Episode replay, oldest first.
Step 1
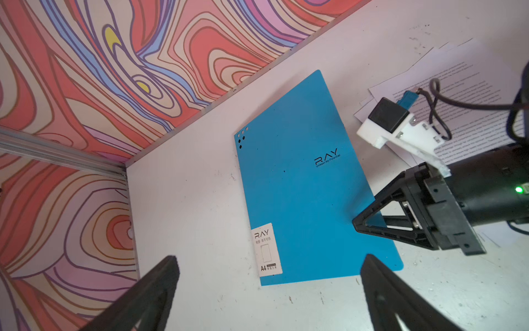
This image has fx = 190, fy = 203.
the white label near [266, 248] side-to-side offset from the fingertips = 0.5cm to the right.
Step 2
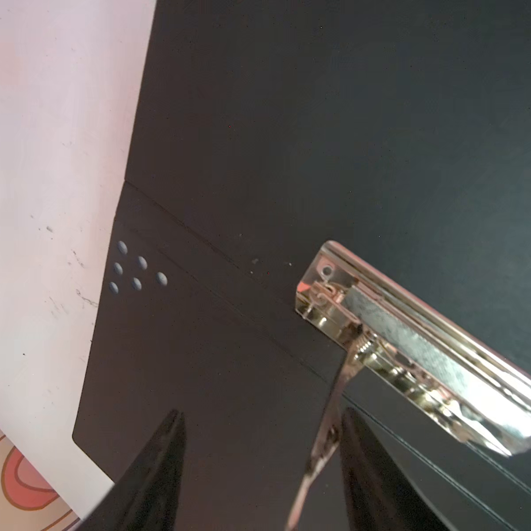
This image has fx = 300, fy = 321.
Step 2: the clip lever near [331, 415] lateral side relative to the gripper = Right.
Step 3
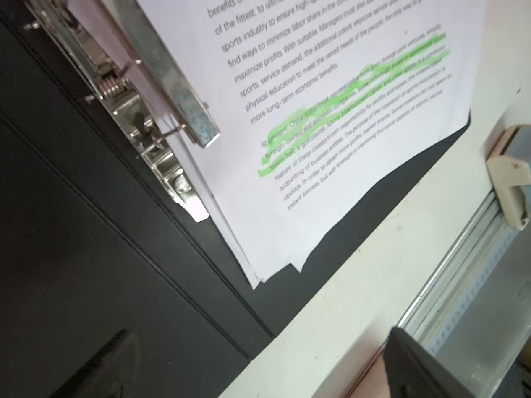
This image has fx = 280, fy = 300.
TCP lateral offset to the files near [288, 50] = 1.7cm to the right.
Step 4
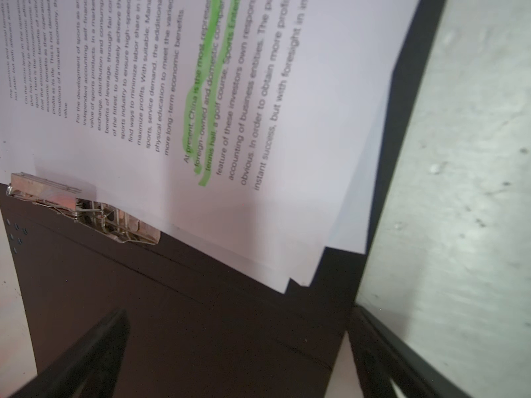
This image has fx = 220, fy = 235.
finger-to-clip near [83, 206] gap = 12.7cm.
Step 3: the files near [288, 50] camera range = 13.6cm.
